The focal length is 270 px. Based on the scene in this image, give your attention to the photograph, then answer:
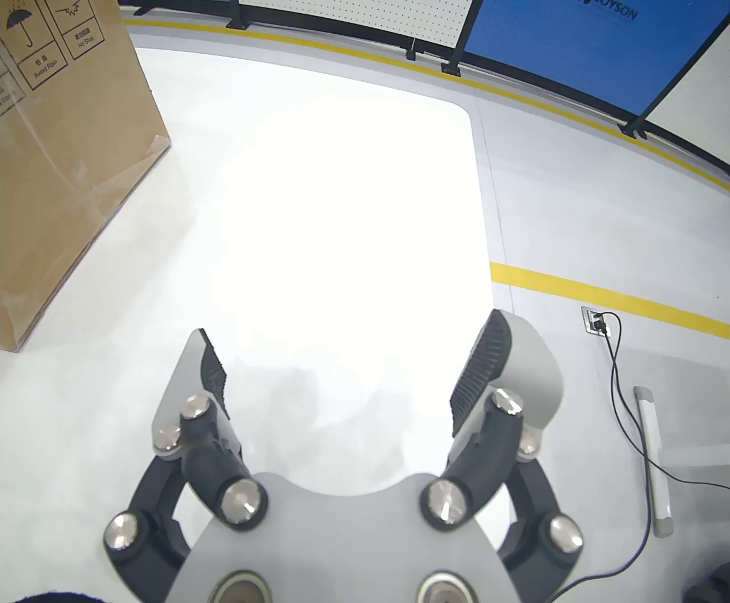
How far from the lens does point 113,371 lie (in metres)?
0.180

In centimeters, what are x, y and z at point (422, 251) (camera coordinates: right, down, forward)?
(6.2, -4.0, 25.7)

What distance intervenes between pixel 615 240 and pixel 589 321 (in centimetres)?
60.8

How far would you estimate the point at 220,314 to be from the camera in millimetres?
207

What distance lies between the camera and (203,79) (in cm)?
33.7

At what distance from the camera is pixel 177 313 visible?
20.3 centimetres

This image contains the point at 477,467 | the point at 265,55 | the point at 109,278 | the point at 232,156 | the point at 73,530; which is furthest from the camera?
the point at 265,55

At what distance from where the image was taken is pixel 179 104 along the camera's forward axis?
1.018 feet

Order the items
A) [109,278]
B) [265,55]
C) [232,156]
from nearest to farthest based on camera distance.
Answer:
[109,278] < [232,156] < [265,55]

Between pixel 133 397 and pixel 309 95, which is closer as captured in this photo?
pixel 133 397

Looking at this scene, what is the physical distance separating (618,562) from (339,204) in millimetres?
1194

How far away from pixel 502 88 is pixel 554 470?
2322 mm

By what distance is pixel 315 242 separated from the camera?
246mm

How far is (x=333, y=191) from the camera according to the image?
10.90 inches

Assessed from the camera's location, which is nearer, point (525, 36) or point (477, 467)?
point (477, 467)

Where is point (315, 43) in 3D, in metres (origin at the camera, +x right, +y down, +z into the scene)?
(-0.273, -1.751, 1.818)

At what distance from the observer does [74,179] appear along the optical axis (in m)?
0.197

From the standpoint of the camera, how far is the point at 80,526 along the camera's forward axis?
0.140 meters

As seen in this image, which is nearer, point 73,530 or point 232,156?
point 73,530

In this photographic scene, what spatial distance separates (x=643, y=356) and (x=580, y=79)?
1.956m

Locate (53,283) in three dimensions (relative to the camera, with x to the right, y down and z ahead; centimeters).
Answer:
(-23.4, -0.9, 20.1)

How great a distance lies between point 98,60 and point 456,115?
1.280ft

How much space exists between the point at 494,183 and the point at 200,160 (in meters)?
1.452
